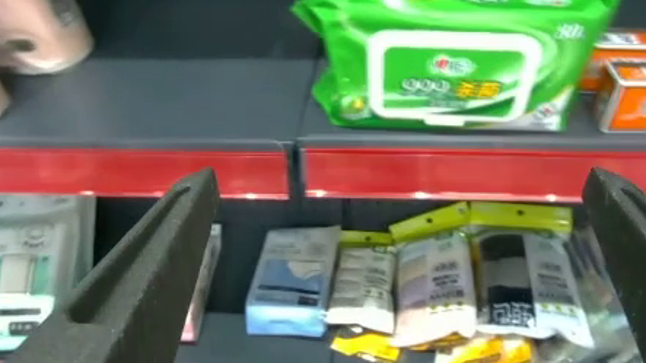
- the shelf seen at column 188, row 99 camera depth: 18 in.
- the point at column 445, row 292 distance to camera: 26 in.
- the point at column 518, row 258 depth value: 26 in.
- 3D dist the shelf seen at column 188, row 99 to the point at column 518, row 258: 19 in.
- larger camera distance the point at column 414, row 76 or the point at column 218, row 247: The point at column 218, row 247.
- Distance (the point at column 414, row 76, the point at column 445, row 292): 16 in.
